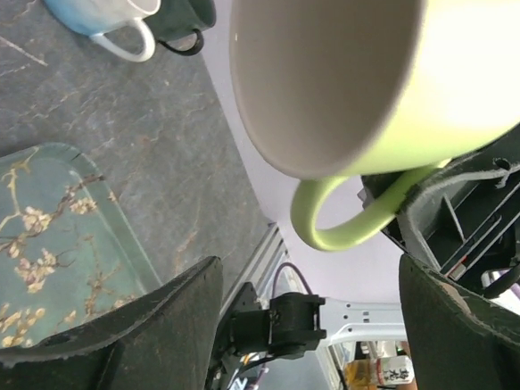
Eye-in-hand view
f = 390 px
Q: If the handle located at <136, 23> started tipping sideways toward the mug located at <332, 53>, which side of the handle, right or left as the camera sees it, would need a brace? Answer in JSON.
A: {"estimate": "right"}
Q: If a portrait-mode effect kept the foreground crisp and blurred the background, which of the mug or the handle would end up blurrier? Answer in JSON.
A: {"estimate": "the handle"}
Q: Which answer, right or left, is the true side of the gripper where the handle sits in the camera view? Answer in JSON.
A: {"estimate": "left"}
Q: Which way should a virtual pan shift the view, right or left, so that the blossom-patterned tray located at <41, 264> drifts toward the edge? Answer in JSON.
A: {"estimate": "right"}
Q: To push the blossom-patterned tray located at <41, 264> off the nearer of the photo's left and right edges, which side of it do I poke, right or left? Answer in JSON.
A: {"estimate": "right"}
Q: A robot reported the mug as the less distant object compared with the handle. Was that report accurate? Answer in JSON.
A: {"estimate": "yes"}
